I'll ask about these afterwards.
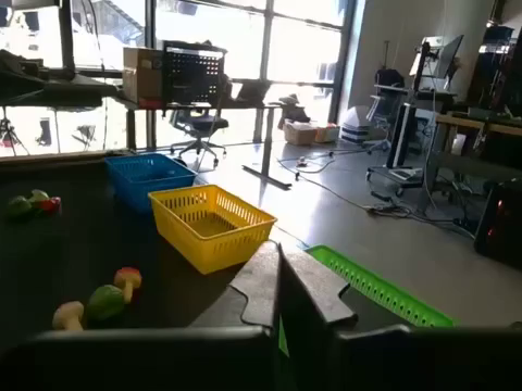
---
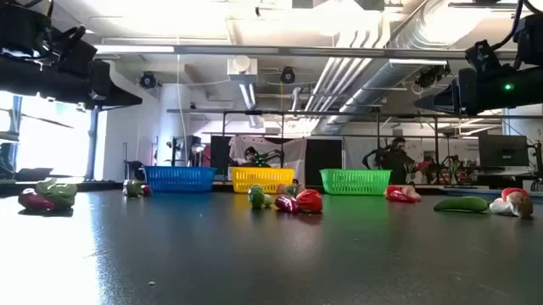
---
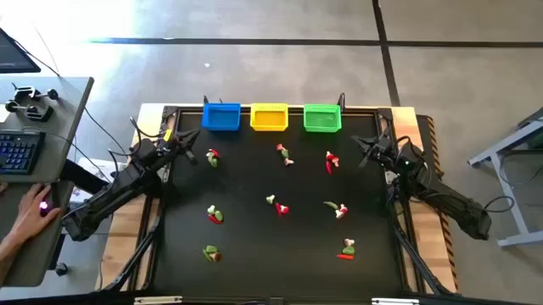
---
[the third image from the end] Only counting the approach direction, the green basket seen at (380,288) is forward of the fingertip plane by 19 cm.
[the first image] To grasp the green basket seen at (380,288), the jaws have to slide right.
